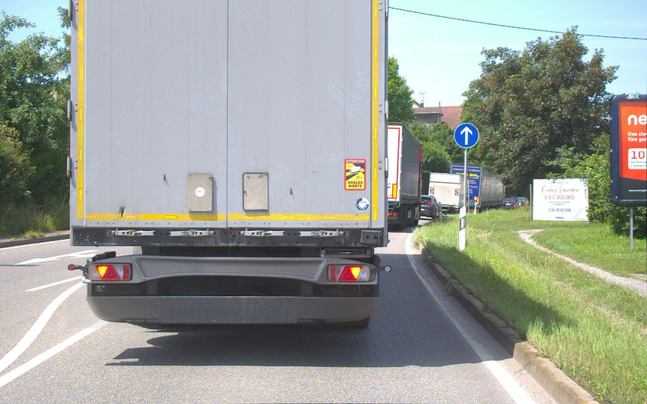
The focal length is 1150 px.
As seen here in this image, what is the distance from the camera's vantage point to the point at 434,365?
9.70 metres

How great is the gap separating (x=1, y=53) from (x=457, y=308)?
77.6 ft

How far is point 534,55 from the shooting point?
5499cm

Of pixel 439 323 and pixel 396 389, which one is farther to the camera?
pixel 439 323

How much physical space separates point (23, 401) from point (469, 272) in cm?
1077

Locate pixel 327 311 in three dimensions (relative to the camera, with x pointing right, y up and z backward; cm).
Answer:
(5, -91, -926)

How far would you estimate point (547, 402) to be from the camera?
26.4 feet

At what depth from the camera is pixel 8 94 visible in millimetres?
33439

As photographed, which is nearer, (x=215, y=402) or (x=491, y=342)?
(x=215, y=402)

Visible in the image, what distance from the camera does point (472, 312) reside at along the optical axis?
13.9 m

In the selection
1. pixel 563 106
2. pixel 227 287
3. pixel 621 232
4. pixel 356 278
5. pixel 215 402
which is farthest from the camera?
pixel 563 106

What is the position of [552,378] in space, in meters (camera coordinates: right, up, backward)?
(1.67, -1.30, -8.33)

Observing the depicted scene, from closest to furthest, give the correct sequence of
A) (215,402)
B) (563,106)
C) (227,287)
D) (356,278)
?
(215,402)
(356,278)
(227,287)
(563,106)

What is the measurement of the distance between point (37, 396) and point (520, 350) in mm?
4139

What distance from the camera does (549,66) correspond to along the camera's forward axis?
53.4 m

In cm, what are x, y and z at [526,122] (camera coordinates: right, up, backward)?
(954, 351, -5361)

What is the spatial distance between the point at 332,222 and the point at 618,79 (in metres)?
46.0

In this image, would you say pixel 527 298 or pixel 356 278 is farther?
pixel 527 298

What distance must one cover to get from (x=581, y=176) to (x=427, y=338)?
38.5 m

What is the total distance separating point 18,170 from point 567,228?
20187 millimetres

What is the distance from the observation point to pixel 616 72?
52.3 meters

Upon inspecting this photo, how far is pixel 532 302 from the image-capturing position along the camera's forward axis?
1301 centimetres

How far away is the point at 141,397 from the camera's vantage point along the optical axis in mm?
8338
